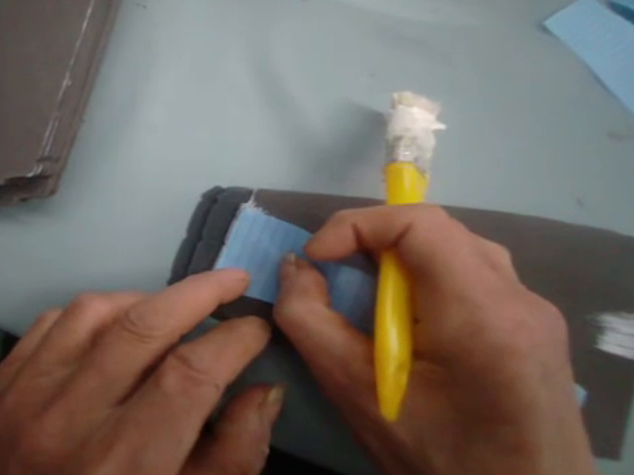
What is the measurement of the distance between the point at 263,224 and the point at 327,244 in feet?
0.130

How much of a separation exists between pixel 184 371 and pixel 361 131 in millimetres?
167

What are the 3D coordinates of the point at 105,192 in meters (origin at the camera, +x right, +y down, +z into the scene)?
(-0.093, -0.024, 0.175)

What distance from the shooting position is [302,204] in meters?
0.206

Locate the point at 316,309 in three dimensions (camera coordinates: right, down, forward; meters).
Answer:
(-0.002, 0.033, 0.171)

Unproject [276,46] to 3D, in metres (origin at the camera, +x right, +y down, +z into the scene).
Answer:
(-0.016, -0.129, 0.201)

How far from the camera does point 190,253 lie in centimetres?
19.2

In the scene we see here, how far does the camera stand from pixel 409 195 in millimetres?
184

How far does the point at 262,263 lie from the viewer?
197mm

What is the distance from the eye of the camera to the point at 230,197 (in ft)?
0.635

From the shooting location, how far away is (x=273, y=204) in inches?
7.88

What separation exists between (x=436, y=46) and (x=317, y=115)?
0.301 ft

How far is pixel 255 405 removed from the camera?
172 mm

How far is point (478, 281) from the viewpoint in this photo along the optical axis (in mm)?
151

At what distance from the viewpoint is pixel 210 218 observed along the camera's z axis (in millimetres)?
192
